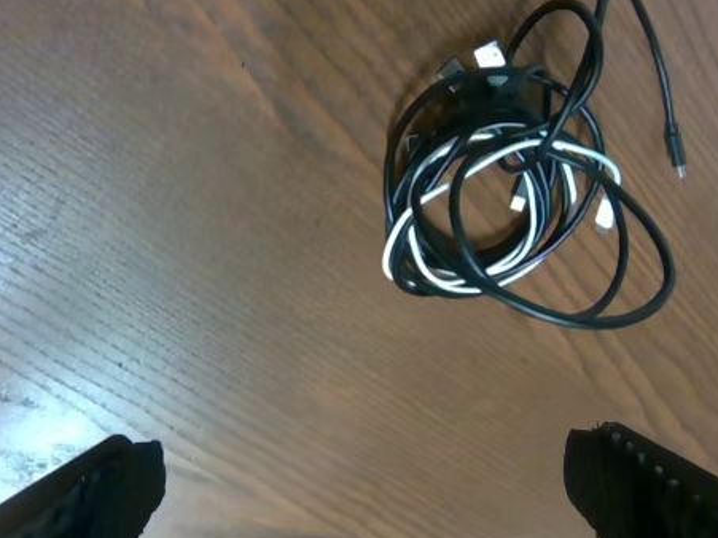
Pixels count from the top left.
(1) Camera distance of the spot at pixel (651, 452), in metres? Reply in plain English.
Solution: The estimated depth of the spot at pixel (651, 452) from the camera is 0.077 metres.
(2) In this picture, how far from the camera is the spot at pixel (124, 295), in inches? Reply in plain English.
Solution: Relative to the camera, the spot at pixel (124, 295) sits at a depth of 9.8 inches.
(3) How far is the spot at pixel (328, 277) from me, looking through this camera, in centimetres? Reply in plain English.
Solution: Looking through the camera, the spot at pixel (328, 277) is about 27.9 centimetres away.
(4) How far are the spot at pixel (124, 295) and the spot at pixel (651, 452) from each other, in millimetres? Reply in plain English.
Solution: The vector from the spot at pixel (124, 295) to the spot at pixel (651, 452) has a length of 233 millimetres.
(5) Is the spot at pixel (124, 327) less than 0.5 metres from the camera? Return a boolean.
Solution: True
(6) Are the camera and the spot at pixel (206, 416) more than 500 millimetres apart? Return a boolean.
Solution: False
